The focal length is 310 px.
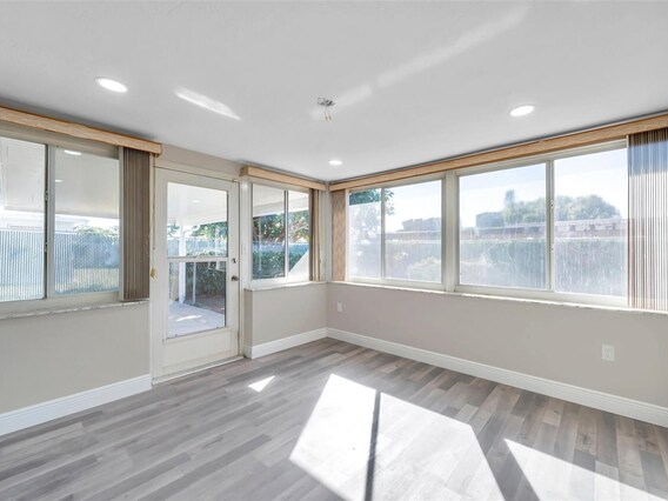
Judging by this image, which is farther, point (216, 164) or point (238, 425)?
point (216, 164)

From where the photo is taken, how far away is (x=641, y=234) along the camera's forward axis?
2.46 metres

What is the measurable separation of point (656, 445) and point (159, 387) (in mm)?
4014

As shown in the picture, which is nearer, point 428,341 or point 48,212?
point 48,212

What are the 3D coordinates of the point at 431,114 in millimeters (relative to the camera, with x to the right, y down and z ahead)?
(756, -1056, 2425)

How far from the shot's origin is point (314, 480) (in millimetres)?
1825

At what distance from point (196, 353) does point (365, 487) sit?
2428 mm

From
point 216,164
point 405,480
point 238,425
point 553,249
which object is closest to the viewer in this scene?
point 405,480

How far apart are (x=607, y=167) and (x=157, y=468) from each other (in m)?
4.12

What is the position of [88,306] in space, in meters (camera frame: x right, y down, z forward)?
(-2.11, 0.48, 2.72)

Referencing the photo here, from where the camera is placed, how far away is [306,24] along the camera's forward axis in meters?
1.47

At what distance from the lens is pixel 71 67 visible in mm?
1847

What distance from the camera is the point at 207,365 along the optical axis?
358 centimetres

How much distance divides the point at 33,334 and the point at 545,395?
4321mm

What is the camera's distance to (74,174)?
8.90 ft

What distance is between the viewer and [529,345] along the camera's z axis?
296 cm

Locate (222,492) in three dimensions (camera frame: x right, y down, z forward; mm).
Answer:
(-612, 1335, 1737)

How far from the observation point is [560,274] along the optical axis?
295 centimetres

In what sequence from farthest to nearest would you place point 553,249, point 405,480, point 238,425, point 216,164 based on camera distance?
point 216,164 > point 553,249 > point 238,425 > point 405,480

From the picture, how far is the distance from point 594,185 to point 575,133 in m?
0.49

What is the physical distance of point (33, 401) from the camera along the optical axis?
2.42 metres

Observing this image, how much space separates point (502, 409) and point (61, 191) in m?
4.12

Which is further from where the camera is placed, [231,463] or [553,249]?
[553,249]
